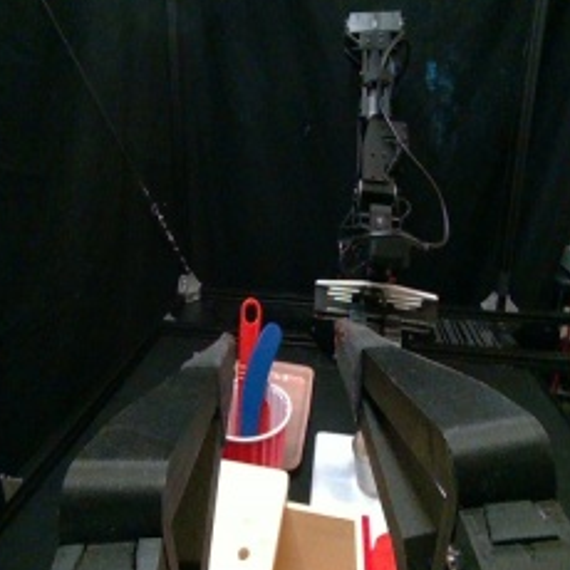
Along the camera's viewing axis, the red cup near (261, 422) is 45.2 cm out.
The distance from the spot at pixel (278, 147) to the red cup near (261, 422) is 58.5 cm.
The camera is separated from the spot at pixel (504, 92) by 82.9 cm.
